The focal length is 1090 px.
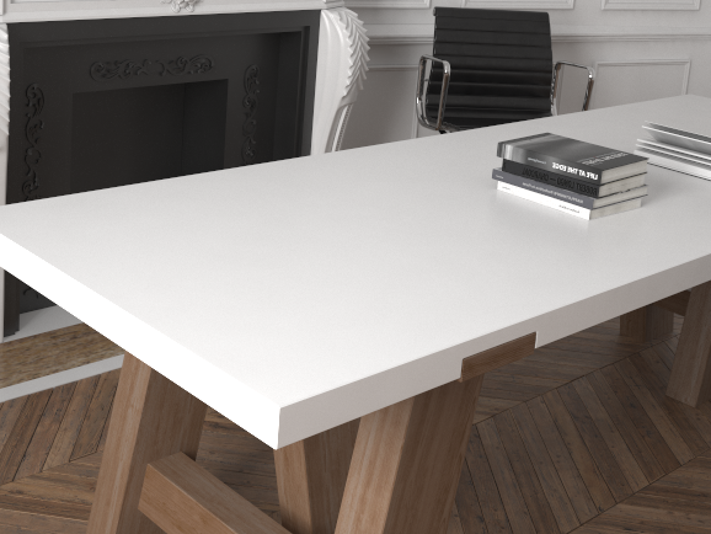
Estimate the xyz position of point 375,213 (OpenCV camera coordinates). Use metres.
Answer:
(0.04, -0.11, 2.18)

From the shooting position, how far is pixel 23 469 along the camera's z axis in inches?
102

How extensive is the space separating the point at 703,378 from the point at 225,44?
5.94 feet

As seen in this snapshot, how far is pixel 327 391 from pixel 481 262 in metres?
0.59

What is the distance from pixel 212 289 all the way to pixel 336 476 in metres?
0.59

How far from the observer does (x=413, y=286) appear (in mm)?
1825

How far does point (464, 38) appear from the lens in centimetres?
421

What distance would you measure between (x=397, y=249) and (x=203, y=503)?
2.04 feet

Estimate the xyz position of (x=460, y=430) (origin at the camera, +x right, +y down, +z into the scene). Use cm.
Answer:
(17, 26, 184)

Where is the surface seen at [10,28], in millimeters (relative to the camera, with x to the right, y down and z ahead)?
(-958, -653, 2917)

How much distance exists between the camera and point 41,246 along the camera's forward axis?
185 centimetres

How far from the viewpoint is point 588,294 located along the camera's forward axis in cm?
186

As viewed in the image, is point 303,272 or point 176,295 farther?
point 303,272

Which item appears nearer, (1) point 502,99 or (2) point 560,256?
(2) point 560,256

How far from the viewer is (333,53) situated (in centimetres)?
373

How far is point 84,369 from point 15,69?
86 cm

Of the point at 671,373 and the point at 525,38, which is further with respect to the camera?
the point at 525,38

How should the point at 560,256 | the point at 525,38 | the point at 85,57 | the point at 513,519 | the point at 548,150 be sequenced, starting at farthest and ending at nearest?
the point at 525,38 → the point at 85,57 → the point at 513,519 → the point at 548,150 → the point at 560,256

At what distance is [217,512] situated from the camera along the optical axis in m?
2.13

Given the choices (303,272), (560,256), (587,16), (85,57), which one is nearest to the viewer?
(303,272)

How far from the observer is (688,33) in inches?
202

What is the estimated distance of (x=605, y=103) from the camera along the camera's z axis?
506cm

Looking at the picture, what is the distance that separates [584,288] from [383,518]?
50 centimetres
